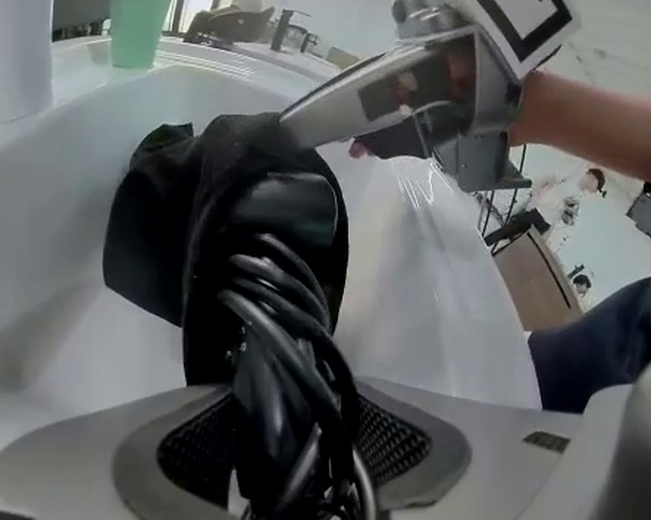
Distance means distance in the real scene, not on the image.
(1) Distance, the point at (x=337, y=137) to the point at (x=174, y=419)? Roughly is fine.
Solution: About 16 cm
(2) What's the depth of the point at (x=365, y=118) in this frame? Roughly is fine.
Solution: About 12 cm
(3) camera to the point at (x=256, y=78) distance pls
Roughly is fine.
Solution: About 23 cm
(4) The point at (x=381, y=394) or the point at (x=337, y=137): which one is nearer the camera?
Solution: The point at (x=381, y=394)
